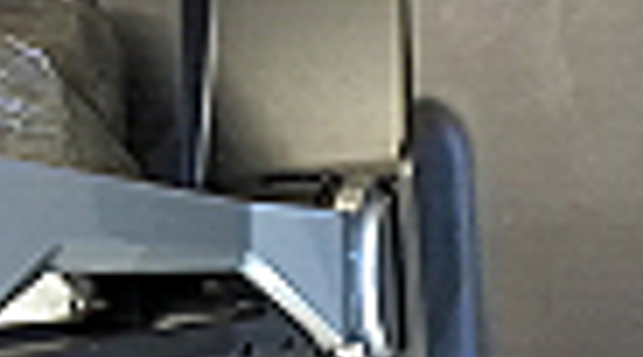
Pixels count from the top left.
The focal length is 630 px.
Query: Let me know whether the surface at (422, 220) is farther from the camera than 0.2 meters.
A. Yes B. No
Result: A
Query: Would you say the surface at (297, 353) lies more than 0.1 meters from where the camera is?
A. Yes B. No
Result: A
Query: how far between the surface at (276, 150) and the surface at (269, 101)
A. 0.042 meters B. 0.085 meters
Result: A
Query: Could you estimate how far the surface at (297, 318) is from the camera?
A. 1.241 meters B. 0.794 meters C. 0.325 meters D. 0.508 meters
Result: C
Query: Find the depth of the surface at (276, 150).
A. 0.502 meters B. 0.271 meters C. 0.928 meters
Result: A
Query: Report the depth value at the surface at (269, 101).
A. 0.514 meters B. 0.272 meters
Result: A
